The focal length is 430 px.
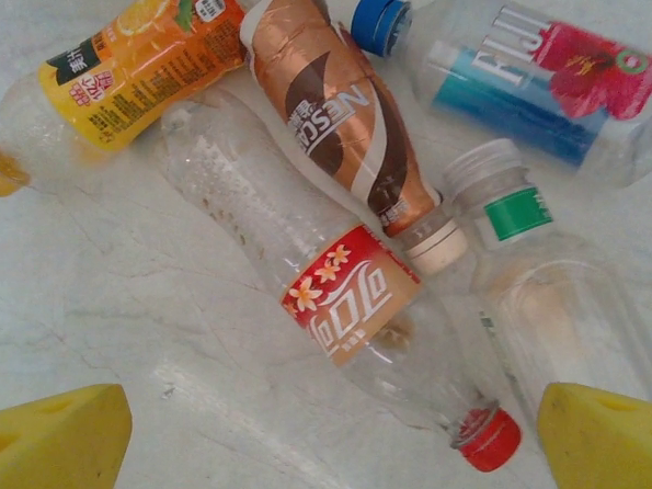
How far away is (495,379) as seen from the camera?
9.39 inches

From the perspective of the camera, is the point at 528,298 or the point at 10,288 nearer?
the point at 528,298

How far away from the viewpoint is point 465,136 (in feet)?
0.824

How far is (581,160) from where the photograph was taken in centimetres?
21.0

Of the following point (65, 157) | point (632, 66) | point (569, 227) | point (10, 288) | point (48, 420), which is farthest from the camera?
point (10, 288)

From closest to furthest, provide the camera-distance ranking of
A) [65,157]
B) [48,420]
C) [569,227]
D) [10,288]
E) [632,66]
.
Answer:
[48,420]
[632,66]
[569,227]
[65,157]
[10,288]

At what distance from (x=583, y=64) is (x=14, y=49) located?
381mm

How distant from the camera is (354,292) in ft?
0.648

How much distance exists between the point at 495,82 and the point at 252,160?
0.127 m

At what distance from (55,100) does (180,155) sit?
0.080 m

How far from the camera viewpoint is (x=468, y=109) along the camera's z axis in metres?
0.227

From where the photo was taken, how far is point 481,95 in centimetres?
21.2

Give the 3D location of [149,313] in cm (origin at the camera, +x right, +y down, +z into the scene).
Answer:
(-11.7, 4.5, 28.5)

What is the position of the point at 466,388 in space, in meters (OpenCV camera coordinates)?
(0.068, 0.070, 0.208)

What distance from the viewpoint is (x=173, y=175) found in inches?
9.36

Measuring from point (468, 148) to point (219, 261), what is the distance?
0.168 meters

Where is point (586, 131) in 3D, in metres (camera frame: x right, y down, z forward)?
(0.118, -0.051, 0.192)

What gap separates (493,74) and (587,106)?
43 millimetres

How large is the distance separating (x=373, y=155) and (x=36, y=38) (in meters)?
0.285

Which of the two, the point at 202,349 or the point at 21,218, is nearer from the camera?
the point at 202,349

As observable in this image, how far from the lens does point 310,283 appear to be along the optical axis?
20.1cm

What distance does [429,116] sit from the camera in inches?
10.11

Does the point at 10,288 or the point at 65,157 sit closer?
the point at 65,157
